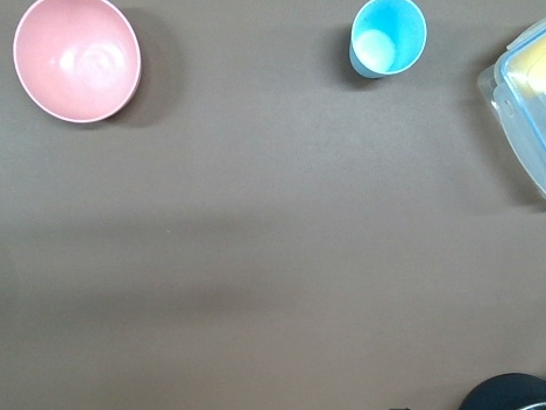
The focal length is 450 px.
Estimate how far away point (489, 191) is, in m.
0.570
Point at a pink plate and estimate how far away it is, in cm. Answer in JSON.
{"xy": [77, 51], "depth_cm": 51.7}
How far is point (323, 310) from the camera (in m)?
0.594
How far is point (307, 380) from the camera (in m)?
0.613
